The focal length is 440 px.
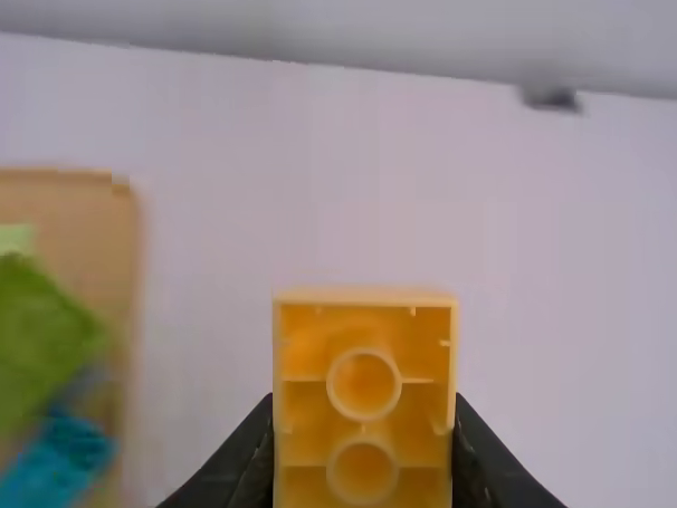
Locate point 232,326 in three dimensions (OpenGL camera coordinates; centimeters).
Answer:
(-6.3, -4.3, -26.1)

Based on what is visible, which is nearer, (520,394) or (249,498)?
(249,498)

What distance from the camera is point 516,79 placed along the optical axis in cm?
43.5

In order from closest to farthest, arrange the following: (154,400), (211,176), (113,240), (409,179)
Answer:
(154,400)
(113,240)
(211,176)
(409,179)

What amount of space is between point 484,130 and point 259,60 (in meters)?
0.200

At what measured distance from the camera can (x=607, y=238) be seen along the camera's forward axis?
0.350 m

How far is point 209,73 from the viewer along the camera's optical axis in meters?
0.346

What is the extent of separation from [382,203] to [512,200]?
111mm

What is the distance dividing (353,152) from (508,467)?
29.8cm

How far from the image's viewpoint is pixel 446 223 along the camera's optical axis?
325 millimetres

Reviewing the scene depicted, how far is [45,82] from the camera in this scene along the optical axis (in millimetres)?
313

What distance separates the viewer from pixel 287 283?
28.0 cm

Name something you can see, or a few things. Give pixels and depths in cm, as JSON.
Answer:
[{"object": "yellow block", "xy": [364, 406], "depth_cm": 7.6}, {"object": "green block", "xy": [34, 341], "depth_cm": 21.7}]

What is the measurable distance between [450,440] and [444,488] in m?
0.011

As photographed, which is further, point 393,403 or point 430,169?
point 430,169

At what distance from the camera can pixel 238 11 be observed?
34.8 cm

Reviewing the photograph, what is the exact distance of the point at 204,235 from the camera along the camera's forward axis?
28.4 centimetres

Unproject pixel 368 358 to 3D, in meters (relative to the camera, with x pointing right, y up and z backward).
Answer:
(0.005, -0.019, -0.079)
